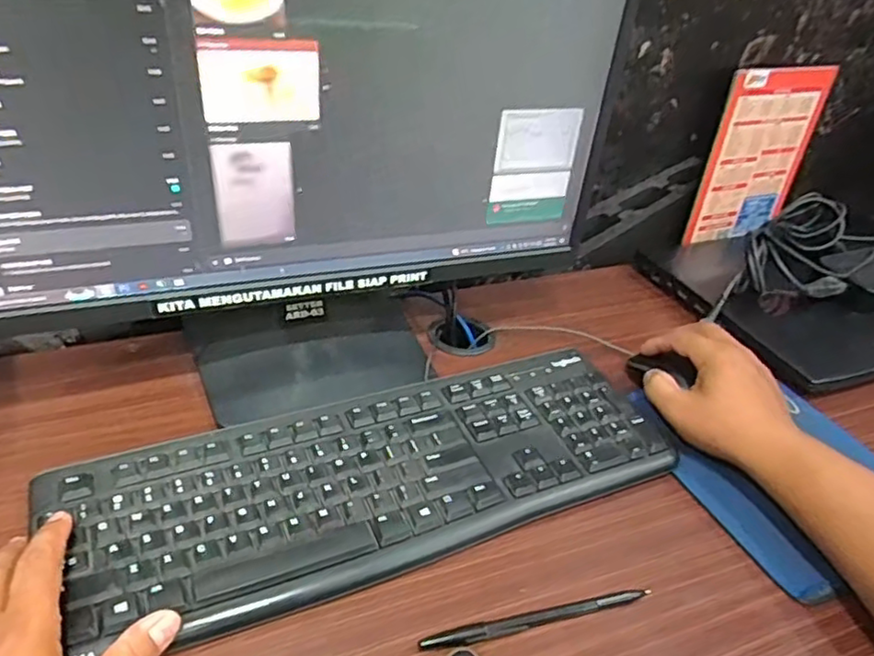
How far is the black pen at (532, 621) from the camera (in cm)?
38.3
